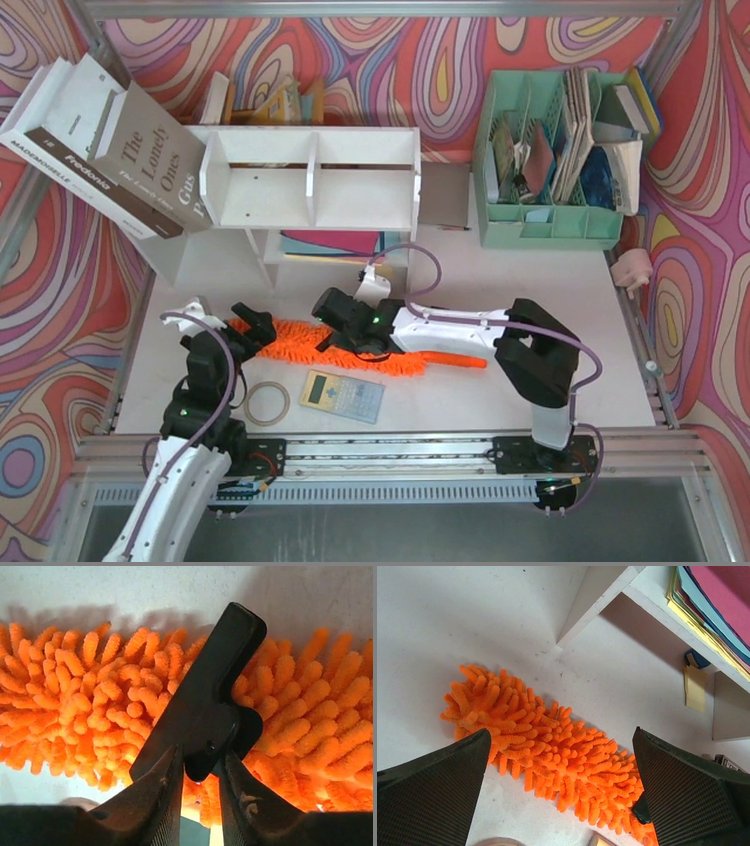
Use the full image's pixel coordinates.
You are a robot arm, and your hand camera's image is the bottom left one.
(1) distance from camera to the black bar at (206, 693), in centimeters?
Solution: Approximately 14.3 cm
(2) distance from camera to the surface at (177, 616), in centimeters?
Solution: Approximately 19.1 cm
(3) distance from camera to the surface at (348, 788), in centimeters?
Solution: Approximately 14.2 cm
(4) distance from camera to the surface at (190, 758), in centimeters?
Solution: Approximately 14.6 cm
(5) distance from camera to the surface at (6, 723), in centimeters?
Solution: Approximately 21.4 cm
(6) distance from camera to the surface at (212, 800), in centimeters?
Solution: Approximately 16.8 cm
